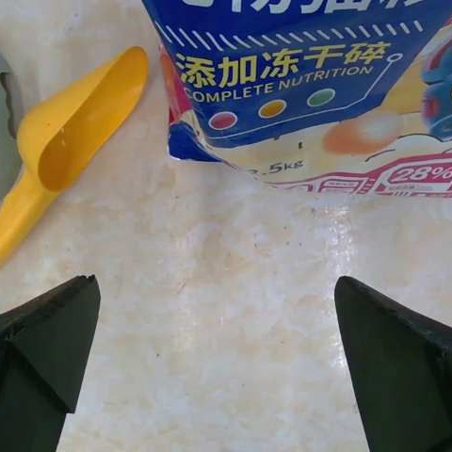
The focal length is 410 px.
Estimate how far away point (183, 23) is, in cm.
10.9
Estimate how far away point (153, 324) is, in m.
0.332
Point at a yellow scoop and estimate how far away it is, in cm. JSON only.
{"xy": [74, 121], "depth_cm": 27.4}
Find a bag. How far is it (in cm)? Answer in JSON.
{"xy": [396, 98], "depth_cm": 16.8}
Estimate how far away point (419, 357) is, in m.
0.086
